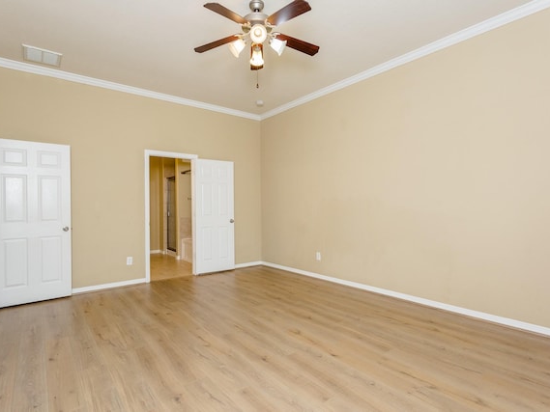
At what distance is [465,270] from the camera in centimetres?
332

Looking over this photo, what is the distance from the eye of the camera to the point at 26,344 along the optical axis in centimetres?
263

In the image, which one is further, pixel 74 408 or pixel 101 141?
pixel 101 141

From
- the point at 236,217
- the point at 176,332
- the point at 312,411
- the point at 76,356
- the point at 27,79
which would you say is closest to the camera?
the point at 312,411

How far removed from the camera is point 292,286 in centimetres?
459

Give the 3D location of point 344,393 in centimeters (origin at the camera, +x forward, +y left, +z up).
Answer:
(198, -45, -122)

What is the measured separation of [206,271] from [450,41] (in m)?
4.77

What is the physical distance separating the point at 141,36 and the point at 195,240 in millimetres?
3200

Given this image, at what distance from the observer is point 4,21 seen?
2940 millimetres

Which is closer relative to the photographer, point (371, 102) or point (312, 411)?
point (312, 411)

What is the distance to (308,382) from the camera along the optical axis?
2094mm

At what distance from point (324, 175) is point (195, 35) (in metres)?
2.71

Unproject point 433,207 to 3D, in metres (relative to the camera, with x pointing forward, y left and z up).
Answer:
(3.58, -1.84, -0.02)

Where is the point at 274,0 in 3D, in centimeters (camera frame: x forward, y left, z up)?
(272, 1, 185)

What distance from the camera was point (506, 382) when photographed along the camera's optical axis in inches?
83.5

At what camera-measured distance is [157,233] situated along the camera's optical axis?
8.05 metres

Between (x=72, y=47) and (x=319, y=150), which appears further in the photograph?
(x=319, y=150)

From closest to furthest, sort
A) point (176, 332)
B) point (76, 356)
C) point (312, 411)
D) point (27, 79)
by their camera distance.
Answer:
point (312, 411) < point (76, 356) < point (176, 332) < point (27, 79)

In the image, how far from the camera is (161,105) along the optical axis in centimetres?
495

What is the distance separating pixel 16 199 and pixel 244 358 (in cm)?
343

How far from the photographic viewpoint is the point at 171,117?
5.06 metres

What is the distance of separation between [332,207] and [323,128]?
1.30 m

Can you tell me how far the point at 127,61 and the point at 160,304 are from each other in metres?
3.09
